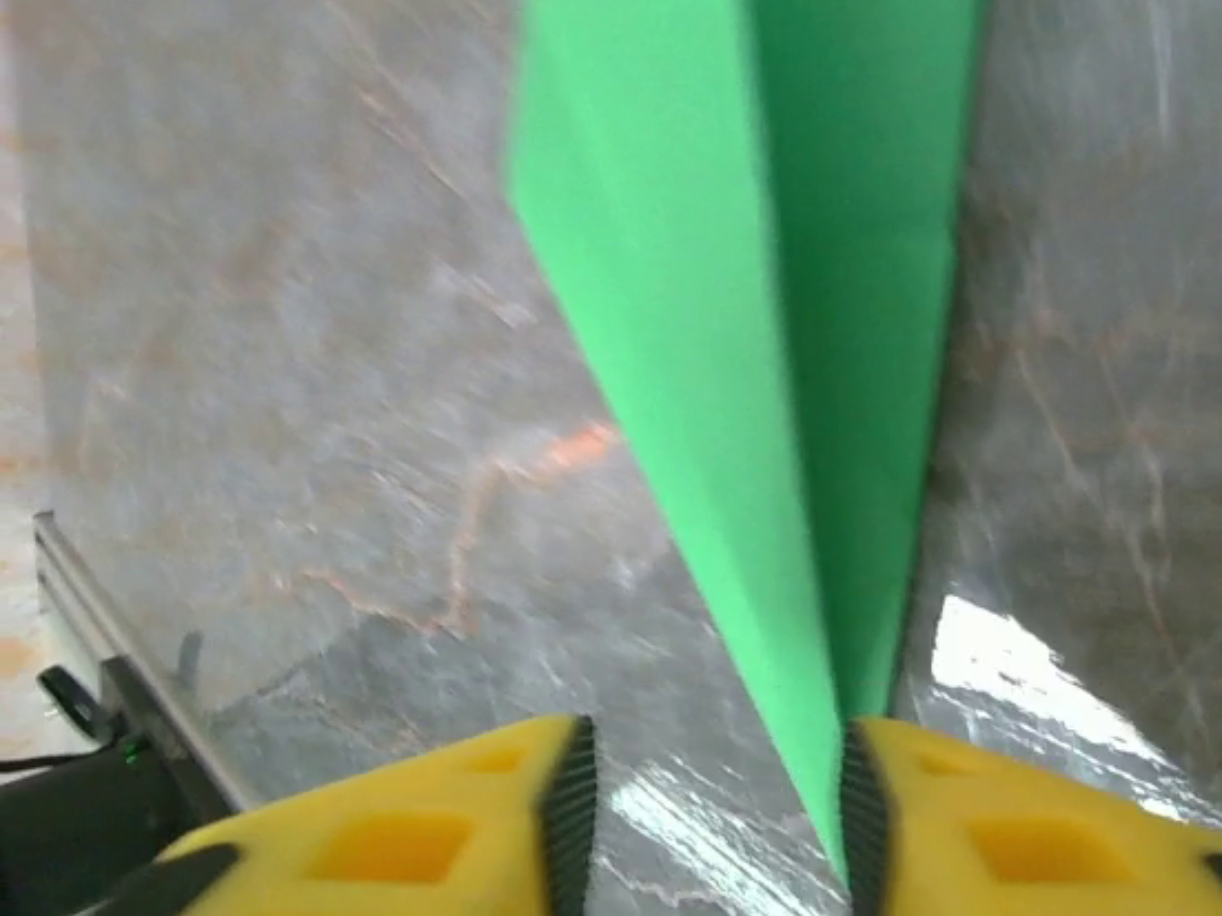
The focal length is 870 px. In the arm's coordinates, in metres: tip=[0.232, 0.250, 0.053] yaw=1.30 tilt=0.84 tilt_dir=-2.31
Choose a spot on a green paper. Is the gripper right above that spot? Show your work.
Green paper: pixel (746, 76)
Going straight down, the gripper lands at: (900, 669)
Gap right in the image ≈ -0.022 m
Gap up in the image ≈ 0.081 m
Image right, in the arm's axes = (cos(yaw), sin(yaw)) = (cos(1.30), sin(1.30)) = (0.267, 0.964)
Image up, in the arm's axes = (-sin(yaw), cos(yaw)) = (-0.964, 0.267)
Move = gap right · image right + gap up · image up = -0.022 · (0.267, 0.964) + 0.081 · (-0.964, 0.267) = (-0.084, 0.000) m
Goal = tip + move = (0.232, 0.250) + (-0.084, 0.000) = (0.148, 0.250) m
Length of the move = √((-0.084)² + 0.000²) = 0.084 m
Lined up (within 0.02 m)? 0.084 ≥ 0.02, so no
